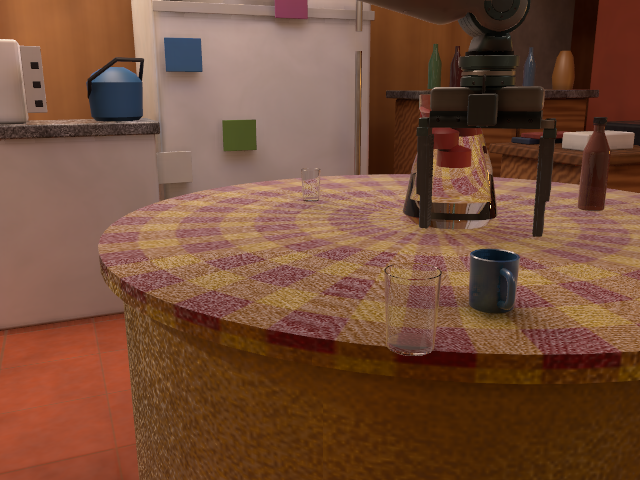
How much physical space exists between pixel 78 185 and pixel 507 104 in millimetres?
2482

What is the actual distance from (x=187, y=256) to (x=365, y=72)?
251.1cm

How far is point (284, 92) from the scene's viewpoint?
10.723ft

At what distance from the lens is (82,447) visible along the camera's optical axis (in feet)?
6.250

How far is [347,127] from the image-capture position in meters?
3.462

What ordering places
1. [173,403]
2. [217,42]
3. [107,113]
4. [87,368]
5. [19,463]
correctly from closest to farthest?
[173,403] < [19,463] < [87,368] < [107,113] < [217,42]

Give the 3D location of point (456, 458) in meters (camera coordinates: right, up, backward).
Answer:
(0.187, -0.300, -0.830)

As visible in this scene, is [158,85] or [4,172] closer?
[4,172]

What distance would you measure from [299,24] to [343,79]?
1.261ft

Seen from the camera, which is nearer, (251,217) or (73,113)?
(251,217)

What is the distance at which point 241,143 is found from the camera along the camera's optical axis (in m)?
3.187

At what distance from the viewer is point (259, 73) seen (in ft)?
10.470

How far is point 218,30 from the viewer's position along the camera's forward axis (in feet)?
10.037

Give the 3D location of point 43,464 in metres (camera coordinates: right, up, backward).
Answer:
(-0.832, -0.675, -1.820)

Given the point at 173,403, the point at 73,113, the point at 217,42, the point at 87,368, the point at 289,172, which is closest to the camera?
the point at 173,403

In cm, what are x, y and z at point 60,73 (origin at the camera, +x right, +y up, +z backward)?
(-158.1, 101.4, -368.6)

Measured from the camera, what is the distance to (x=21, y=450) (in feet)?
6.203

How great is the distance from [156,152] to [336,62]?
110.6cm

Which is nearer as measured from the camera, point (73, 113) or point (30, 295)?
point (30, 295)

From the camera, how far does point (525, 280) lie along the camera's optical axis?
1.024 meters

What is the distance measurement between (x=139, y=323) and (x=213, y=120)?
2182 mm

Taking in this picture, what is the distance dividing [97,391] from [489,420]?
181.7 cm

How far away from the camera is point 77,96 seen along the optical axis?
3.752 metres
